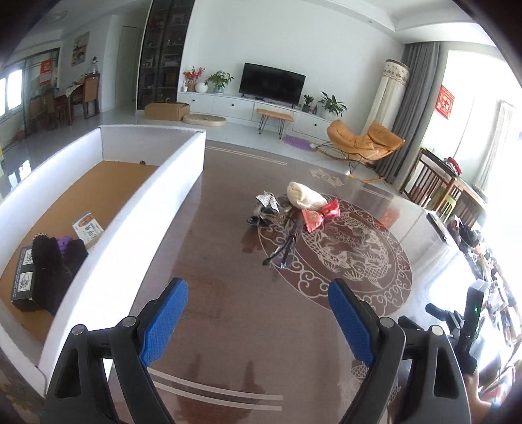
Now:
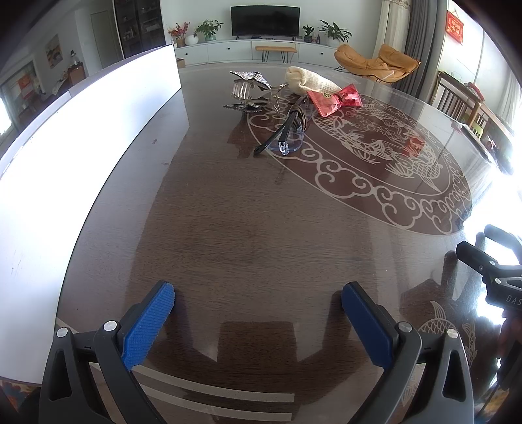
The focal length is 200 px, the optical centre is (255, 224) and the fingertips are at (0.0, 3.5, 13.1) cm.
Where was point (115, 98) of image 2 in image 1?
[168, 191]
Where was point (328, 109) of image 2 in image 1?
[313, 226]
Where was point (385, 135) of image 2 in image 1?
[350, 245]
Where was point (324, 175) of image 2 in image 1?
[303, 282]
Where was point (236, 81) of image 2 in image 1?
[258, 204]
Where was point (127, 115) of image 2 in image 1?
[171, 204]
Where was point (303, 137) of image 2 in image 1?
[294, 252]
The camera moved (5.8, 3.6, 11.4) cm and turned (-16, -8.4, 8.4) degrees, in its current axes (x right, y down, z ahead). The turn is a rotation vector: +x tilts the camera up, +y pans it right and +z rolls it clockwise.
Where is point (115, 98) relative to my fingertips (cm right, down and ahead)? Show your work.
Same point in image 1: (168, 191)
Lens distortion: too large to triangulate
Depth ~ 15.0 cm
Right of the camera ~ -15.8 cm
Down from the camera ~ -14.3 cm
From the fingertips = (right, down, depth) - fingertips = (-15.8, -14.3, 15.0) - (0.0, 3.5, 13.1) = (-15.8, -17.8, 1.9) cm
Between the fingers? no
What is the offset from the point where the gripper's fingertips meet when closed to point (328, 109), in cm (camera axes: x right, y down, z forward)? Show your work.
Same point in image 1: (313, 226)
Lens distortion: too large to triangulate
Depth ~ 22.1 cm
Right of the camera ~ 9.6 cm
Down from the camera ~ -15.2 cm
From the fingertips = (right, down, depth) - fingertips = (9.6, -15.2, 22.1) - (0.0, 3.5, 13.1) = (9.6, -18.7, 9.0) cm
Between the fingers? no
